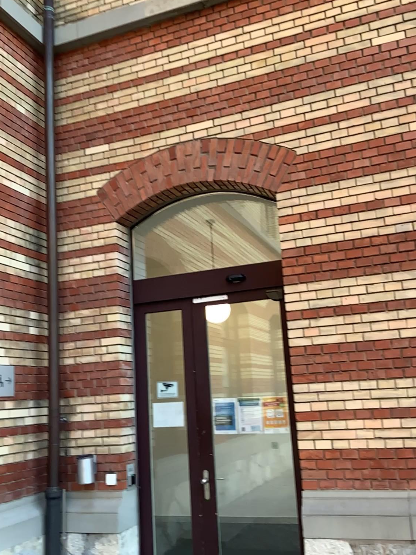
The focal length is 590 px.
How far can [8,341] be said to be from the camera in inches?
190

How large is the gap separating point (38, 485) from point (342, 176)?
3.46 m

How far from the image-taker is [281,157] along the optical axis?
487 centimetres

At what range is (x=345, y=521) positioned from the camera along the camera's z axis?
4132 mm

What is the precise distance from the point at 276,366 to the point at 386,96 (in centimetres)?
235

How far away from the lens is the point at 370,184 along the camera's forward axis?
4.57m

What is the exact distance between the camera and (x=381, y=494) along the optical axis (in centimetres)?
413

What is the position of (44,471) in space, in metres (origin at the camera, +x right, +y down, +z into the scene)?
(-1.33, 1.58, 4.74)

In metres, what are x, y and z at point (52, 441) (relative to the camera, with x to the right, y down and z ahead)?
(-1.29, 1.36, 4.83)

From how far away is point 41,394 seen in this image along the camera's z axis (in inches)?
193

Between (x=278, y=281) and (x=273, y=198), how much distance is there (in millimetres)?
698

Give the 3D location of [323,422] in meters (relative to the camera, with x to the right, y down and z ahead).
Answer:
(0.86, 1.09, 4.40)

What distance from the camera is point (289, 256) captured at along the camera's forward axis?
472cm

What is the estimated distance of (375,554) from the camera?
13.2 feet

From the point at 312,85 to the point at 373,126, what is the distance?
0.67m

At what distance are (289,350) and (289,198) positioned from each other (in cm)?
123

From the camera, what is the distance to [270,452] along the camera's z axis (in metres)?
4.87
